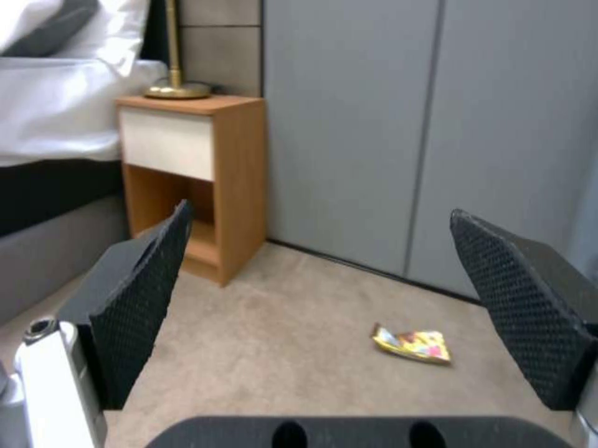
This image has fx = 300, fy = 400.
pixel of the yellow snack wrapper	(x=413, y=345)
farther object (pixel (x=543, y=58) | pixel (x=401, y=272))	Pixel (x=401, y=272).
